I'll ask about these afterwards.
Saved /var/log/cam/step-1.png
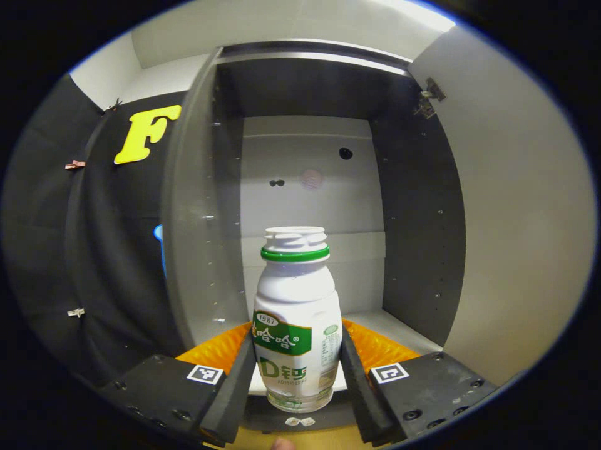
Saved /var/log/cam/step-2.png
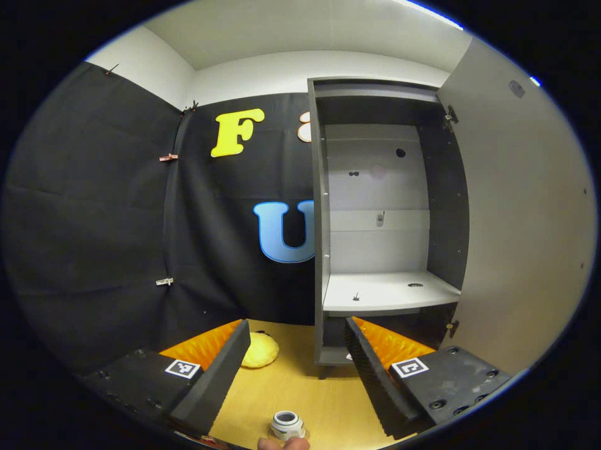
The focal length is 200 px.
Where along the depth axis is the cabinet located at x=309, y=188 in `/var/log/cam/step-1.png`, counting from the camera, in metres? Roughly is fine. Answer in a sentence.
The distance from the camera to the cabinet located at x=309, y=188 in `/var/log/cam/step-1.png` is 0.38 metres.
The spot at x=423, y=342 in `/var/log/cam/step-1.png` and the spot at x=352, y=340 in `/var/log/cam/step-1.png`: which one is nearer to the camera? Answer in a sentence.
Comparing the spot at x=423, y=342 in `/var/log/cam/step-1.png` with the spot at x=352, y=340 in `/var/log/cam/step-1.png`, the nearer to the camera is the spot at x=352, y=340 in `/var/log/cam/step-1.png`.
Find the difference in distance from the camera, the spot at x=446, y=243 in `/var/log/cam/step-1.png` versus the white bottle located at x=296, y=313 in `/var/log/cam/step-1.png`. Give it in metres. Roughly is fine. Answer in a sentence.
The depth gap between the white bottle located at x=296, y=313 in `/var/log/cam/step-1.png` and the farther spot at x=446, y=243 in `/var/log/cam/step-1.png` is 0.09 metres.
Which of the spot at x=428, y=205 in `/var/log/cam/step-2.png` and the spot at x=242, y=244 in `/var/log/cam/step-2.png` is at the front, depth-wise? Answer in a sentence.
Comparing how far the spot at x=428, y=205 in `/var/log/cam/step-2.png` and the spot at x=242, y=244 in `/var/log/cam/step-2.png` are from the camera, the nearer is the spot at x=428, y=205 in `/var/log/cam/step-2.png`.
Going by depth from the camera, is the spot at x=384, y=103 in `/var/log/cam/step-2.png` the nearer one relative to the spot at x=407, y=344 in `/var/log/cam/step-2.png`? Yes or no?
No
